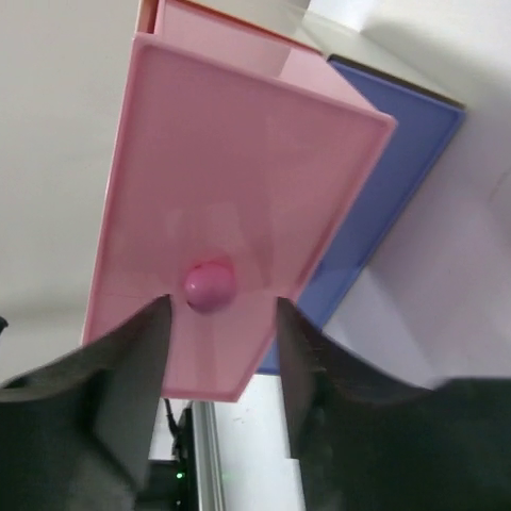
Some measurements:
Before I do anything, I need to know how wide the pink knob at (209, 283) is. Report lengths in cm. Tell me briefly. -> Something like 1.9 centimetres.
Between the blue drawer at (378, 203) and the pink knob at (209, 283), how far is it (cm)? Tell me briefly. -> About 13.9 centimetres apart.
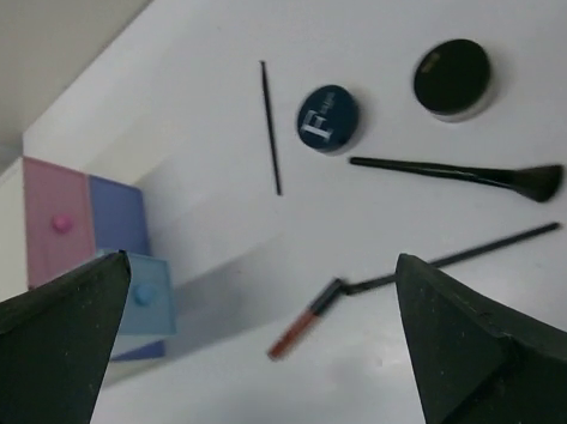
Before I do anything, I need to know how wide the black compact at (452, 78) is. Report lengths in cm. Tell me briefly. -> Something like 6.1 centimetres.
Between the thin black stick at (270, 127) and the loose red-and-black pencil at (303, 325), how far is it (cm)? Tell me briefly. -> About 21.4 centimetres apart.
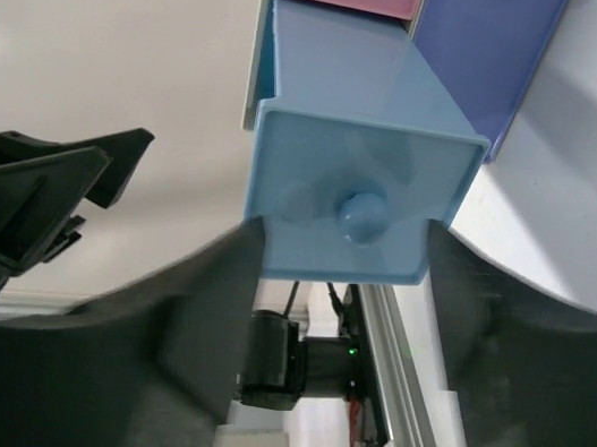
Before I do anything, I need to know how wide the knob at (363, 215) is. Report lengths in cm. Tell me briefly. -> Something like 1.8 centimetres.
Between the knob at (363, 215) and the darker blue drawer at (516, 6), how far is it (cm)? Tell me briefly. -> About 15.4 centimetres apart.
